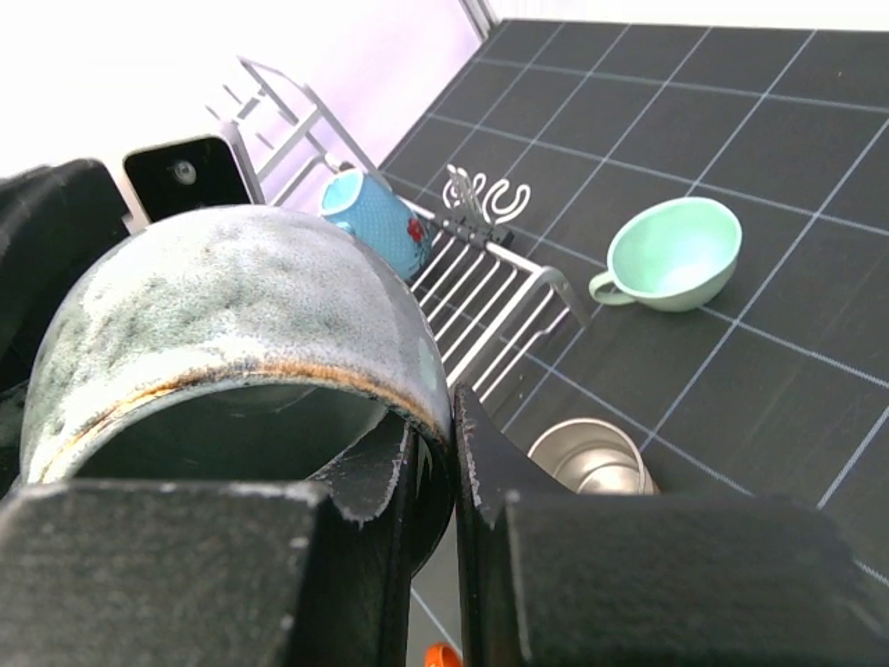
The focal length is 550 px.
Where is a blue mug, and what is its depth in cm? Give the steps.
Location: (359, 204)
Endpoints: (329, 182), (427, 259)
Size in pixels = √((427 − 329)² + (259 − 182)²) = 125 px
Real size ≈ 12.7 cm
Distance from the camera = focal length × real size / size in pixels = 550 × 12.7 / 125 = 55.9 cm
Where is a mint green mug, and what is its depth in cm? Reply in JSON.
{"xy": [674, 253], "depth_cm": 43.9}
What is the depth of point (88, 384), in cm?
8.8
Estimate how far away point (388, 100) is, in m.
0.81
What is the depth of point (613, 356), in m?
0.46
